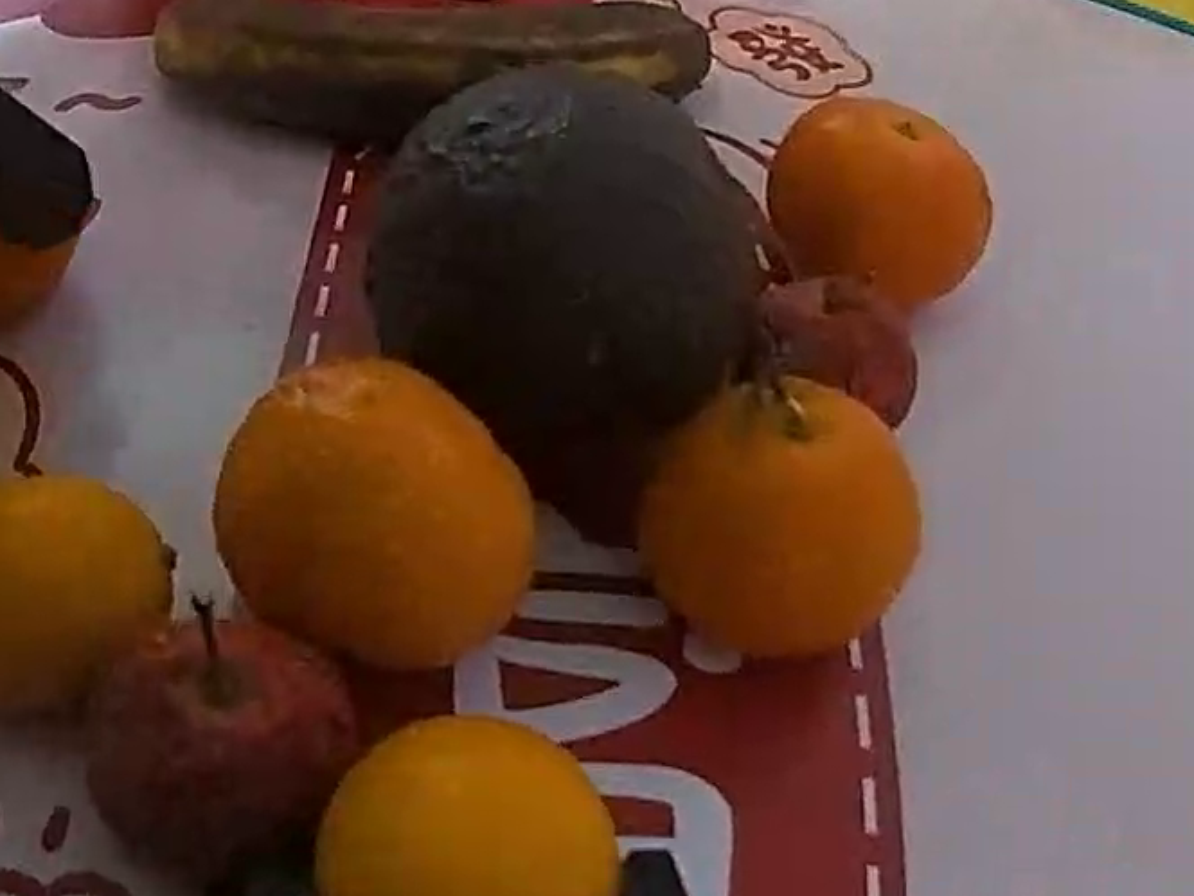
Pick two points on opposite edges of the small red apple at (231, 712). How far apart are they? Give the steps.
Physical span ≈ 2.9 cm
Endpoints: (145, 854), (280, 633)
Span in the image = √((280 - 145)² + (854 - 633)²) = 259 px
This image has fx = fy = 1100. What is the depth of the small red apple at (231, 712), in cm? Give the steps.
Depth = focal length · physical span / span in the image = 1100 · 2.9 / 259 = 12.3 cm
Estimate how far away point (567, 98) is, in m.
0.14
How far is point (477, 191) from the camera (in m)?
0.14
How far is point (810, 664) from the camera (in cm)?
15.4
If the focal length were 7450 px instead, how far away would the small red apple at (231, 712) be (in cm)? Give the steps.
Depth = focal length · physical span / span in the image = 7450 · 2.9 / 259 = 83.4 cm
